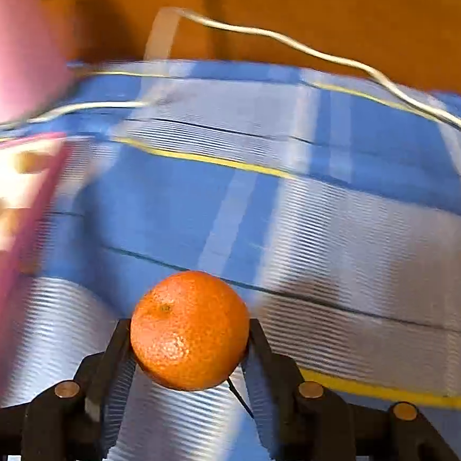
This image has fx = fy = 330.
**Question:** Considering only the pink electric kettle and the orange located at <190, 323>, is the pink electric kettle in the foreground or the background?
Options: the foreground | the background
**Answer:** the background

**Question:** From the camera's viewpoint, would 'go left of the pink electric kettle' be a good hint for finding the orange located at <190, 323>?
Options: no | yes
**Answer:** no

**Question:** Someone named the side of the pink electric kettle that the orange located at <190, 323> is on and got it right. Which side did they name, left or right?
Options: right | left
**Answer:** right

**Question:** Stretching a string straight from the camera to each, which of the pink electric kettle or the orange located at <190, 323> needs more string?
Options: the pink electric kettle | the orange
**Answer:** the pink electric kettle

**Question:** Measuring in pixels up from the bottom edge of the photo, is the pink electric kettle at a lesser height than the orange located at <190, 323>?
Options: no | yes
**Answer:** no

